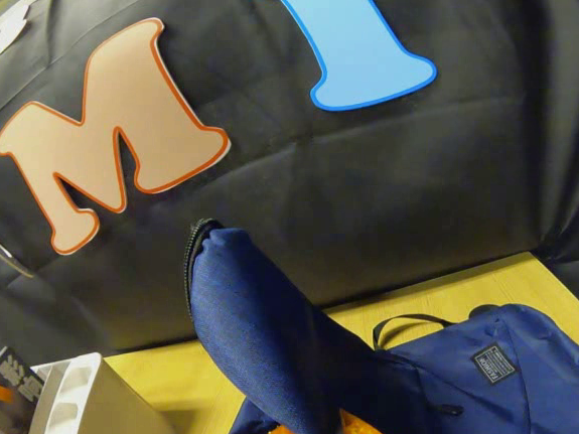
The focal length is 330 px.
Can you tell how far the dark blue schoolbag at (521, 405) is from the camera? 19 centimeters, roughly.
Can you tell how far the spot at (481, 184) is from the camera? 43 centimeters, roughly.
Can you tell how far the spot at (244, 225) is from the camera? 50 centimeters, roughly.
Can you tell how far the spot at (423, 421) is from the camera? 21 centimeters, roughly.
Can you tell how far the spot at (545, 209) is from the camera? 43 centimeters, roughly.
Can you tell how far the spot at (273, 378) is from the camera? 10 centimeters, roughly.
